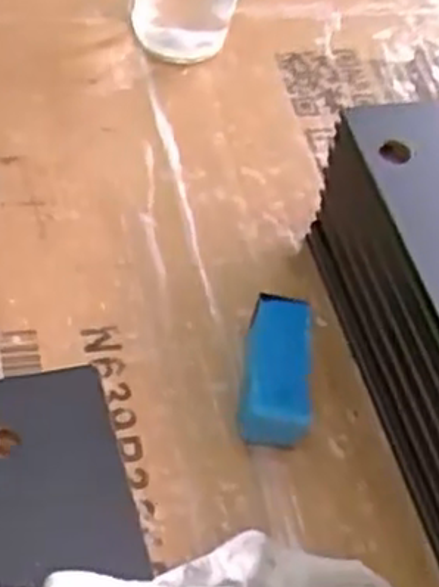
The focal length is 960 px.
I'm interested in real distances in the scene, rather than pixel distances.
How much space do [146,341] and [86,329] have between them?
28 mm

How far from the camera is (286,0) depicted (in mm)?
585

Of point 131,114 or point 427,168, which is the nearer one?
point 427,168

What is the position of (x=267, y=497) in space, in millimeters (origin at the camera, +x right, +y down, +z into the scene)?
(19, 85, 412)

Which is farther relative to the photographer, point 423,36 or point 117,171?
point 423,36

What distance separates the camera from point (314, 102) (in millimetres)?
543

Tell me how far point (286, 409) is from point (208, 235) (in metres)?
0.12

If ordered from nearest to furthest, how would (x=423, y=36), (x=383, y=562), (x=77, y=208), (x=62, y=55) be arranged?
1. (x=383, y=562)
2. (x=77, y=208)
3. (x=62, y=55)
4. (x=423, y=36)

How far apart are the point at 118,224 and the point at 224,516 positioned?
0.506 ft

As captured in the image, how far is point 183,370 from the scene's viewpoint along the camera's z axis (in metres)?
0.44

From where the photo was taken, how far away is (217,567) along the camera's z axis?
368 mm

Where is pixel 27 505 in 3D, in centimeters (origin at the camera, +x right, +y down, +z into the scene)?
(-7.9, 8.6, 38.9)

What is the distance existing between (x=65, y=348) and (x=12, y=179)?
0.10 meters

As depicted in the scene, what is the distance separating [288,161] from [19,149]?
0.466ft

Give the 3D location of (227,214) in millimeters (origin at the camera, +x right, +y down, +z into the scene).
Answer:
(4, -41, 493)

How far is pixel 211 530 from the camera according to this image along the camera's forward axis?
39.8 centimetres

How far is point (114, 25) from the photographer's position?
547mm

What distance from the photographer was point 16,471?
0.40 metres

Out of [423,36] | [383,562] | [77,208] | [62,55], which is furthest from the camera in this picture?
[423,36]

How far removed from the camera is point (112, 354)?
432 mm

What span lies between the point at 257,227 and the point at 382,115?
0.09m

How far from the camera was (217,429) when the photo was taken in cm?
42.4

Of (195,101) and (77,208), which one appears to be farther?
(195,101)
